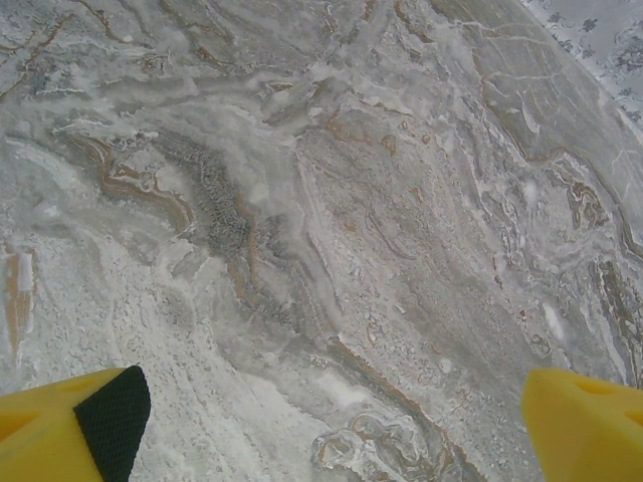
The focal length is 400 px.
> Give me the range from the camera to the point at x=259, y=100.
0.266 m
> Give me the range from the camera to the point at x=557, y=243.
0.343 m
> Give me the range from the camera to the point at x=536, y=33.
0.383 m
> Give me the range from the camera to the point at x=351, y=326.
0.261 m
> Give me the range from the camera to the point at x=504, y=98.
0.351 m
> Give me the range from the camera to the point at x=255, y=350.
0.237 m
